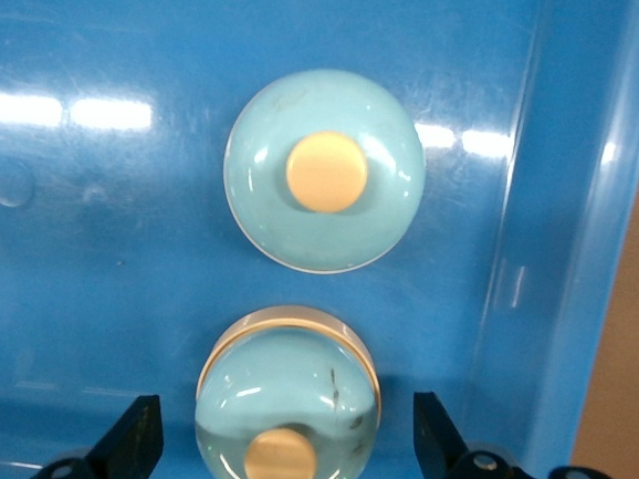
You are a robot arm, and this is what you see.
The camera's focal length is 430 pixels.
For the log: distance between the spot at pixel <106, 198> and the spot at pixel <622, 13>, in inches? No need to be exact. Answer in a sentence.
The spot at pixel <106, 198> and the spot at pixel <622, 13> are 7 inches apart.
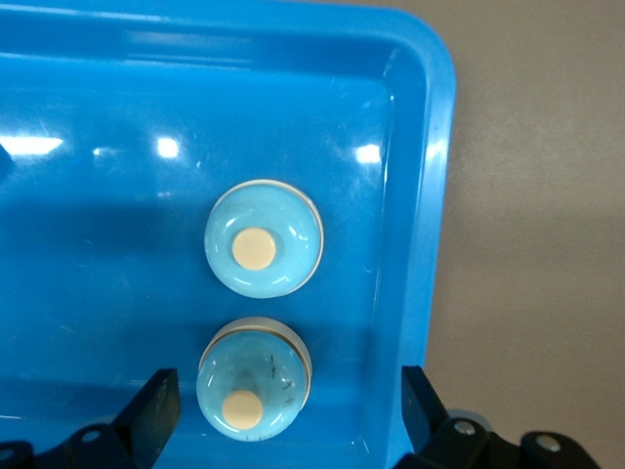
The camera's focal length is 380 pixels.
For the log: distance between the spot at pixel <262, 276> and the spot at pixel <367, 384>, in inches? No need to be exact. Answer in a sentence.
The spot at pixel <262, 276> and the spot at pixel <367, 384> are 4 inches apart.
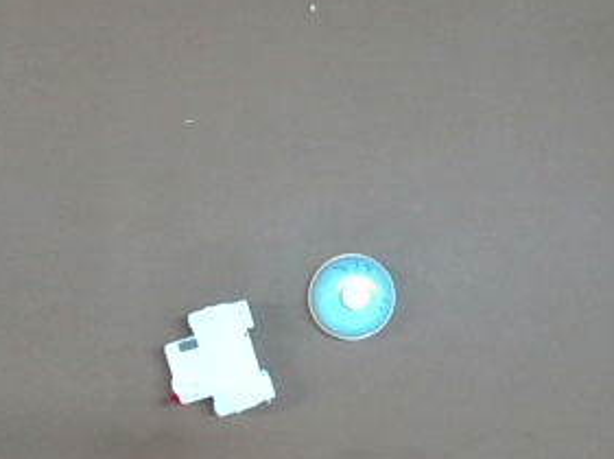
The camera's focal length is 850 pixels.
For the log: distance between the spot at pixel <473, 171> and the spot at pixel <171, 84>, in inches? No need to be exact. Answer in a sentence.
The spot at pixel <473, 171> and the spot at pixel <171, 84> are 9 inches apart.
